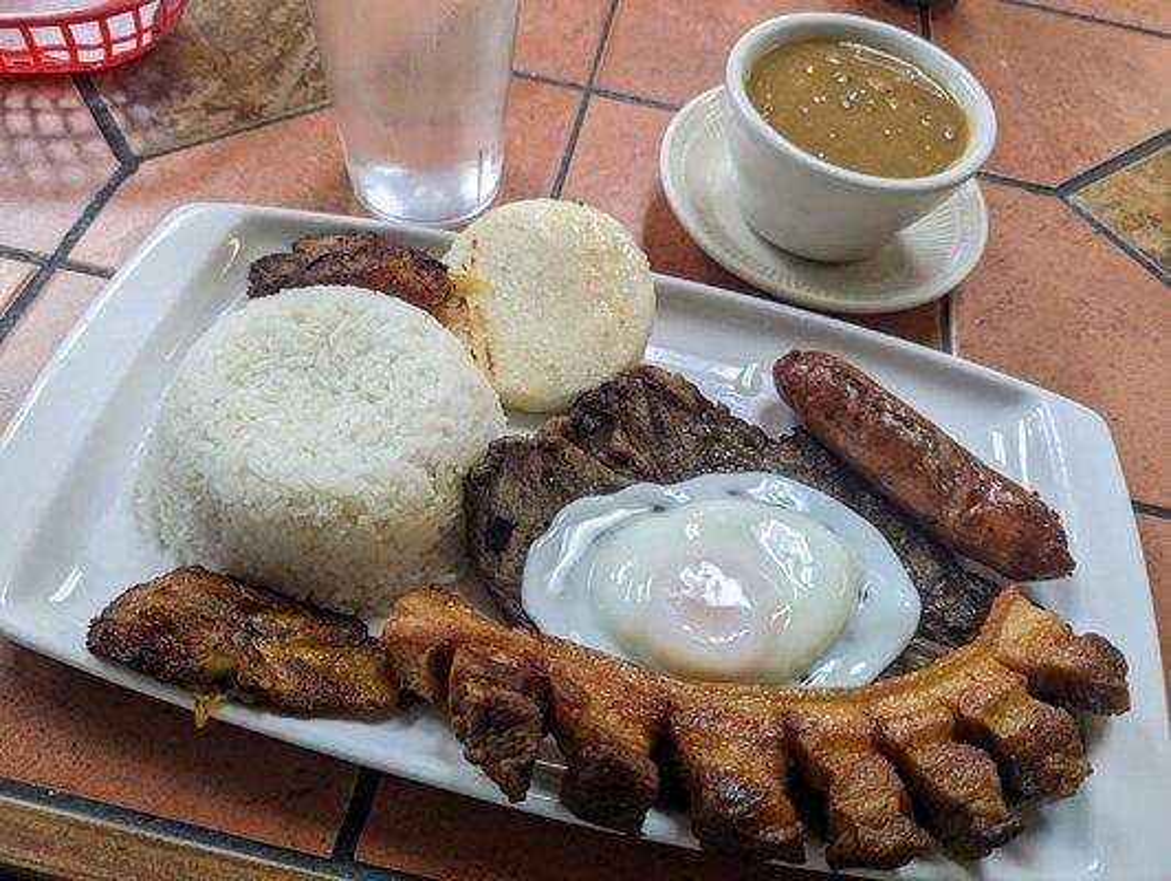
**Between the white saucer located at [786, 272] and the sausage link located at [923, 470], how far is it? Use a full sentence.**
From the sausage link located at [923, 470] to the white saucer located at [786, 272] it is 13.9 centimeters.

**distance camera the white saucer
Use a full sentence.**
The estimated depth of the white saucer from the camera is 68.9 centimeters.

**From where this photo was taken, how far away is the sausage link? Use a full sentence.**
From the lens, the sausage link is about 57.6 centimeters away.

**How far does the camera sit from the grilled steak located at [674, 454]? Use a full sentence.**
The depth of the grilled steak located at [674, 454] is 58.6 centimeters.

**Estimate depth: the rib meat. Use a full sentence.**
The depth of the rib meat is 51.0 centimeters.

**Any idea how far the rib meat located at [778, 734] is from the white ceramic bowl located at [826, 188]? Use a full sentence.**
A straight line from the rib meat located at [778, 734] to the white ceramic bowl located at [826, 188] would be 22.5 centimeters long.

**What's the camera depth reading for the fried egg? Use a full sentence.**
The camera sees the fried egg at a depth of 55.5 centimeters.

